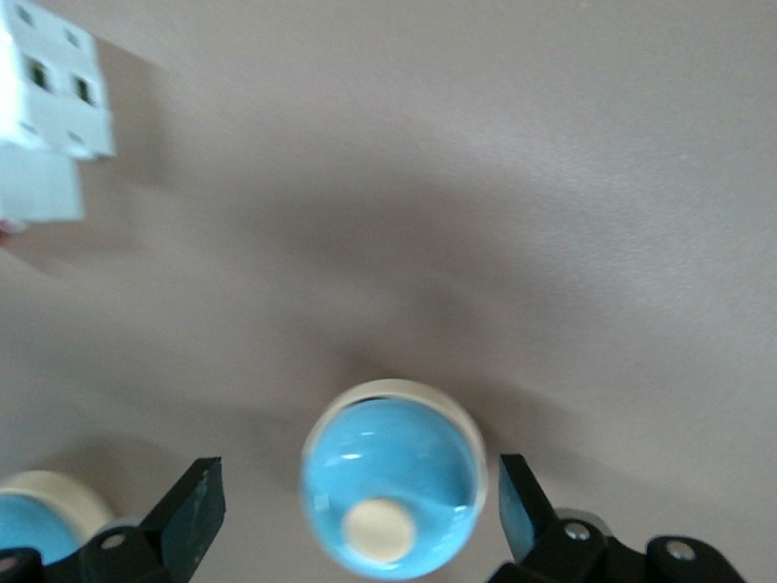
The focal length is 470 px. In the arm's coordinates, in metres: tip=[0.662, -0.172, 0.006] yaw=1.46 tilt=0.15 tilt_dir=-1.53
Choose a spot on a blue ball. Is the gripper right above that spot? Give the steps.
Blue ball: at (391, 490)
Going straight down, the gripper lands at: (360, 464)
Gap right in the picture ≈ 0.014 m
Gap up in the picture ≈ 0.006 m (measured in the arm's xy plane; from this camera angle, the point appears below the landing spot)
Picture right, in the arm's axes = (cos(yaw), sin(yaw)) = (cos(1.46), sin(1.46)) = (0.111, 0.994)
Picture up, in the arm's axes = (-sin(yaw), cos(yaw)) = (-0.994, 0.111)
Move = gap right × picture right + gap up × picture up = 0.014 × (0.111, 0.994) + 0.006 × (-0.994, 0.111) = (-0.004, 0.015) m
Target = tip + move = (0.662, -0.172) + (-0.004, 0.015) = (0.658, -0.157) m
Length of the move = √((-0.004)² + 0.015²) = 0.016 m
Lined up (within 0.02 m)? 0.016 < 0.02, so yes
